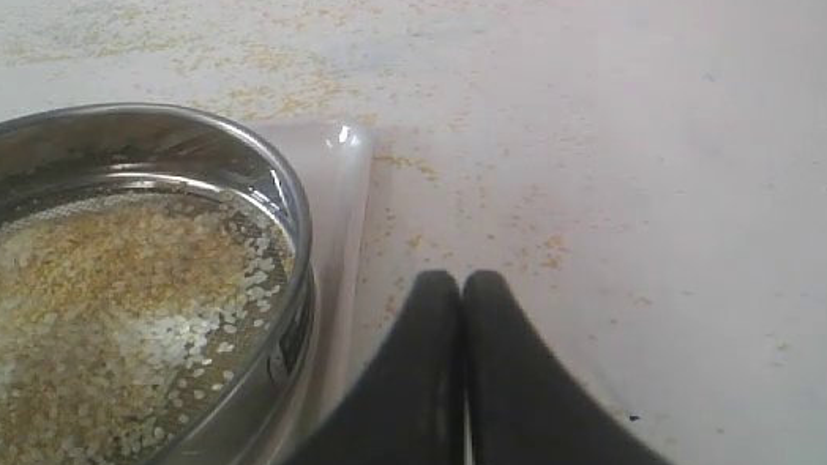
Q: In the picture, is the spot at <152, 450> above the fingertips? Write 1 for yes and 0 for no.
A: 0.
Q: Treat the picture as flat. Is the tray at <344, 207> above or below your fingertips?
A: The tray at <344, 207> appears above the fingertips in the picture.
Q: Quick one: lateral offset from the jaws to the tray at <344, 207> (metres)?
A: 0.046 meters to the left, approximately.
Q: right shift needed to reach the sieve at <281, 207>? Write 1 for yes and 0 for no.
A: 0
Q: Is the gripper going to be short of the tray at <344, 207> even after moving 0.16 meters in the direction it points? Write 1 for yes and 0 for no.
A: 1
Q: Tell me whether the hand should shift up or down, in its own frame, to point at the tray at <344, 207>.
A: To aim directly at the tray at <344, 207>, the end effector must shift, in its own frame, down.
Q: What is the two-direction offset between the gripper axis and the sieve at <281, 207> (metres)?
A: Go 0.069 meters to the left and 0.075 meters down.
